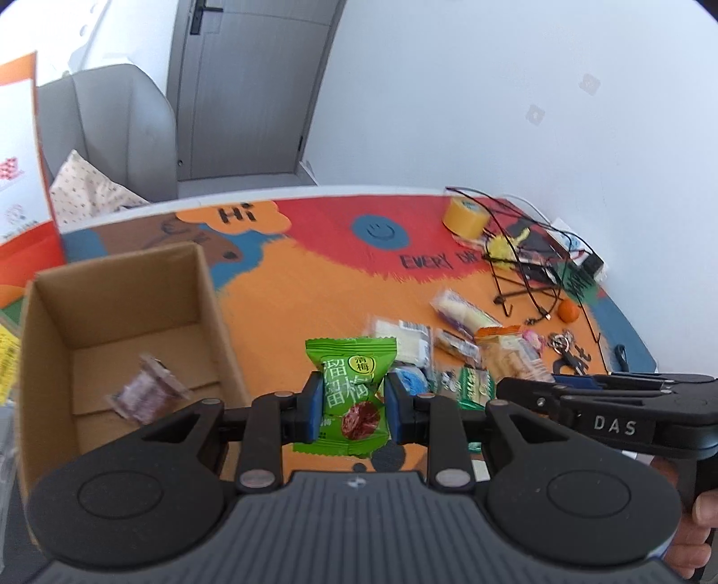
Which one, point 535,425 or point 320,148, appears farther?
point 320,148

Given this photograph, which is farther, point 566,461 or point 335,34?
point 335,34

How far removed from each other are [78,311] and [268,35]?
174.9 centimetres

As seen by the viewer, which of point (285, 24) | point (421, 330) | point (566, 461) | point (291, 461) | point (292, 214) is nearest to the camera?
point (566, 461)

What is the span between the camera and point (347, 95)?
1446 millimetres

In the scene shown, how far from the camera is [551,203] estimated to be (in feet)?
2.51

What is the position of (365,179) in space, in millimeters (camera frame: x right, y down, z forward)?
(49, -558, 1469)

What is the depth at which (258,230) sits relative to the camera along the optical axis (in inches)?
16.98

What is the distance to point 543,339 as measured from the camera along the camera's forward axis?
0.44 m

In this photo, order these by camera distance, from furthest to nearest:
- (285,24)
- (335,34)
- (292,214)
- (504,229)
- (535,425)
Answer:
1. (335,34)
2. (285,24)
3. (504,229)
4. (292,214)
5. (535,425)

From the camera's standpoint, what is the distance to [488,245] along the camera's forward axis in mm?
564

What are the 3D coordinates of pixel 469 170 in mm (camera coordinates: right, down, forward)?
(368, -424, 979)

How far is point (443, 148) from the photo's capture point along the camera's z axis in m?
1.05

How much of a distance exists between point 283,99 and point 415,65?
0.89 m

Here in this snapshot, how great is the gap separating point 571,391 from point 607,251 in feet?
2.43

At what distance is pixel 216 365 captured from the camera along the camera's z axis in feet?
0.82

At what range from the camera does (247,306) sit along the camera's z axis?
34.1 cm

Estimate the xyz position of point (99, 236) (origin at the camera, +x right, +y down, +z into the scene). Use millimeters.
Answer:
(-338, -86, 340)

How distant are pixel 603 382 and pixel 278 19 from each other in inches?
74.78

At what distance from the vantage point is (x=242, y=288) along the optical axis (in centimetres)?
35.6

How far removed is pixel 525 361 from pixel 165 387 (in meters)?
0.26

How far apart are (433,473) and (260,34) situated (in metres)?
1.89

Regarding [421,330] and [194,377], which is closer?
[194,377]
